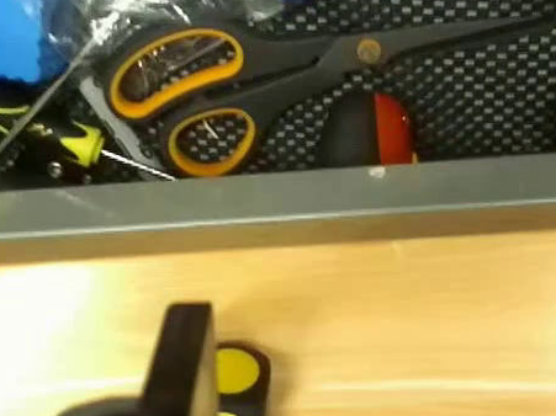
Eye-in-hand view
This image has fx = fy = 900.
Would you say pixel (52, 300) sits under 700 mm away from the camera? yes
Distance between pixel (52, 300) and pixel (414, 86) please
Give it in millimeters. Approximately 180 mm.
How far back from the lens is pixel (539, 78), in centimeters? About 39.9 cm.
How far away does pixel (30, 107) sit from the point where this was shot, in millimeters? Pixel (30, 107) sits about 423 mm away.
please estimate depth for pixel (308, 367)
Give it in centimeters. Its depth is about 35.9 cm.
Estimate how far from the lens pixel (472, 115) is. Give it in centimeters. It's roughly 40.9 cm from the lens.
